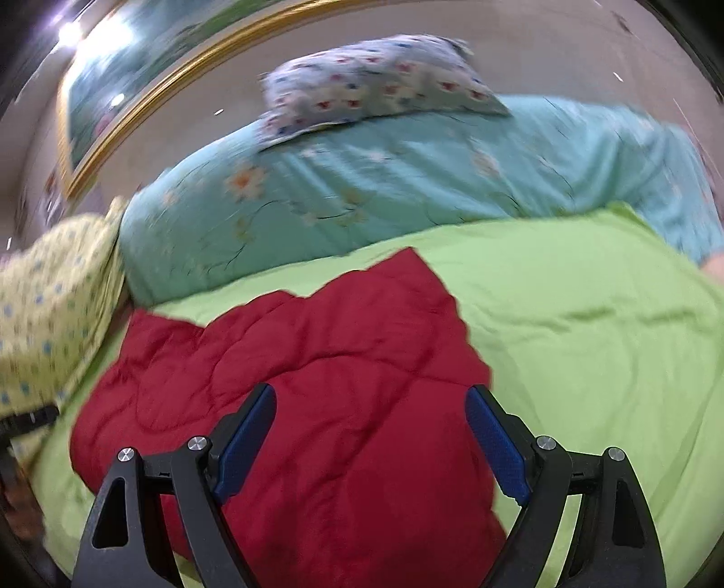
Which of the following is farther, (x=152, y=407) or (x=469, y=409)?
(x=152, y=407)

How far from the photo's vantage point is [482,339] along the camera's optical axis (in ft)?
0.97

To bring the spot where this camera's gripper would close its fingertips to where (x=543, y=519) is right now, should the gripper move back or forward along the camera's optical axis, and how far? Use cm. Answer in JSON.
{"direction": "back", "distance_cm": 8.9}

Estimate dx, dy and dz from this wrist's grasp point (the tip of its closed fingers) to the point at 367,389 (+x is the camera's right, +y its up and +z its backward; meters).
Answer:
(0.000, -0.014, -0.043)

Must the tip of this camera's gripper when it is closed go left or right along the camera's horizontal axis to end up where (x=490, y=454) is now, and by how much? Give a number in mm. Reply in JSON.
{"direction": "right", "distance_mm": 43}

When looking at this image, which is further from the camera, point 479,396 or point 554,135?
point 554,135

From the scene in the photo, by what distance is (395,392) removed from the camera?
0.17 metres

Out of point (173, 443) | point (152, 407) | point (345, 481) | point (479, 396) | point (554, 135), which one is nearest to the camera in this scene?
point (479, 396)

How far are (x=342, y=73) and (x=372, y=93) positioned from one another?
3.39 inches

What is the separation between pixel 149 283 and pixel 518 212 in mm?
1033

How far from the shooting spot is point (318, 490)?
12.0cm

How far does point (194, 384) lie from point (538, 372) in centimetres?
31.6

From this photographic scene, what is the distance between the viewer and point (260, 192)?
547 millimetres

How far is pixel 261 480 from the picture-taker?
0.413ft

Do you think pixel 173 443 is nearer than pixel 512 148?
Yes

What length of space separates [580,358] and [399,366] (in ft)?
0.63

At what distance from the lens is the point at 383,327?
0.21m

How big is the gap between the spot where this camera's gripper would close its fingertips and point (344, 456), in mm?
45

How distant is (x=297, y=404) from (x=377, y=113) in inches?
24.59

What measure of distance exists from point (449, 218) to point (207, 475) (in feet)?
1.96

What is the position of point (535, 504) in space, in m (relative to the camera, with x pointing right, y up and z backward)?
(0.040, -0.047, -0.045)

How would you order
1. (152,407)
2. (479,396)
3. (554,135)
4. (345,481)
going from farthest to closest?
1. (554,135)
2. (152,407)
3. (345,481)
4. (479,396)

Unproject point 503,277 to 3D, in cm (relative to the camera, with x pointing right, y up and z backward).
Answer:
(20.4, 4.8, -37.6)

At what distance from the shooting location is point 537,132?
0.48m

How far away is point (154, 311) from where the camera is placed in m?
0.68

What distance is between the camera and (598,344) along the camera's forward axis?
8.51 inches

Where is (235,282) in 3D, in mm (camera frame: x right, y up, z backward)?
(-327, 70, -641)
